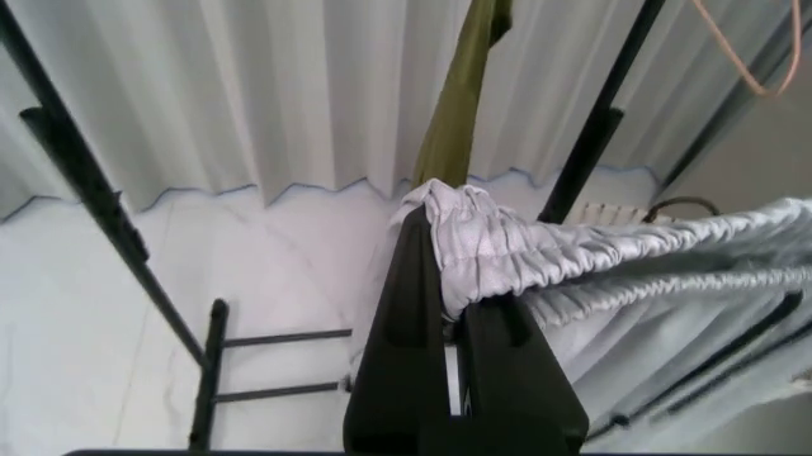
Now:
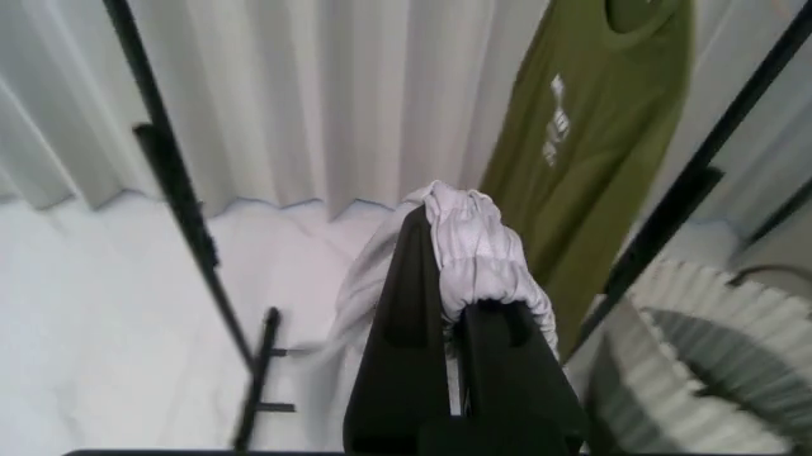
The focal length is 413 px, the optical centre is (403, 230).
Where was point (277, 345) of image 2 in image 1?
[227, 336]
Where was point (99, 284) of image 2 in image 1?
[18, 299]
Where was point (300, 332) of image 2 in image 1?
[248, 320]
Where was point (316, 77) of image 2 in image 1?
[233, 56]
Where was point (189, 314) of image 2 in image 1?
[128, 317]
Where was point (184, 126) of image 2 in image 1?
[93, 118]
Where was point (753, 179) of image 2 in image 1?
[662, 126]
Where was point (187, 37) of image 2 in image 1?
[80, 19]
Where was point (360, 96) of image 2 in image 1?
[283, 73]
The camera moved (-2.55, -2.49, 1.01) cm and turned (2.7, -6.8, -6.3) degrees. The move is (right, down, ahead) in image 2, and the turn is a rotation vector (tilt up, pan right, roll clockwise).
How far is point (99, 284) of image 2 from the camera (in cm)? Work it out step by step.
Same point in image 1: (18, 299)
Lens distortion: small
With the camera's turn undone = (18, 299) rotated by (-2.7, 6.8, 6.3) degrees = (93, 275)
Shift in y = 275 - 284 = -9 px, too small to triangulate
Estimated depth ≈ 116.0 cm
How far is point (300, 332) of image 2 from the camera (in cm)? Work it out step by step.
Same point in image 1: (248, 320)
Lens distortion: small
With the camera's turn undone = (248, 320) rotated by (-2.7, 6.8, 6.3) degrees = (291, 322)
Shift in y = 322 - 332 = -10 px
Pixels from centre = 322 - 230 = 92 px
Depth = (focal length * move down - pixels from centre * move ahead) / shift = (413 * (-2.49) - 92 * 1.01) / (-10) = (-1028.37 - 92.92) / (-10) = -1121.29 / (-10) = 112.1 cm
